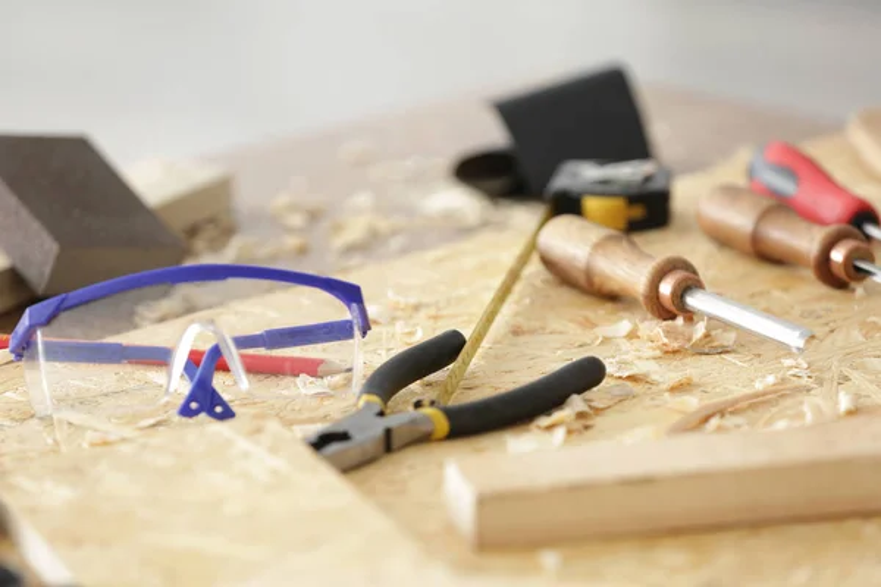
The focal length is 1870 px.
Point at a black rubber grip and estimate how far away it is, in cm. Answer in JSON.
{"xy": [524, 399], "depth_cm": 75.8}
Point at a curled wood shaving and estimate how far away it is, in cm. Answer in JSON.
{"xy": [729, 407], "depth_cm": 77.4}
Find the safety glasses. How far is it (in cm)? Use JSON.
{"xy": [188, 349], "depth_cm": 78.6}
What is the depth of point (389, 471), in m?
0.728
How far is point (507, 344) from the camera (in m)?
0.847
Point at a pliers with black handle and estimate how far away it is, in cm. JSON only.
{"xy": [447, 418], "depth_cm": 74.1}
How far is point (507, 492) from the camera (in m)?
0.663
